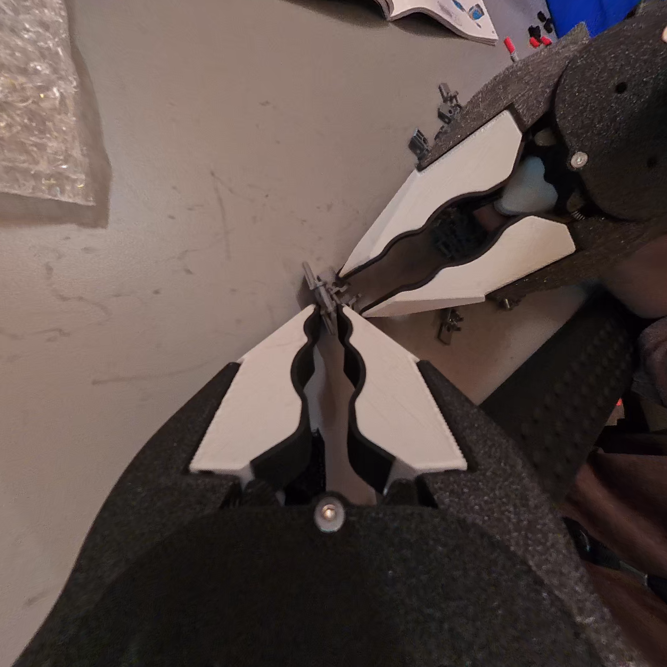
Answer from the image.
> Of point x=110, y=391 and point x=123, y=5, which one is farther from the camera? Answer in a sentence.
I'd go with point x=123, y=5.
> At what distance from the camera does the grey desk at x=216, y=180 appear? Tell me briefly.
About 13.9 cm from the camera.
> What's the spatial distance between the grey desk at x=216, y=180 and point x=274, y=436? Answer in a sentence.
My estimate is 13.1 cm.
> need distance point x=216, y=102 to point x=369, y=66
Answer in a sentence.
That's roughly 13.3 cm.
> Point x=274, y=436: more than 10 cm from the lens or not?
no
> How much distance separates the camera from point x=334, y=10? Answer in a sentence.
The depth is 19.6 cm.
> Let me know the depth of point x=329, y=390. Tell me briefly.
Roughly 15.4 cm from the viewpoint.
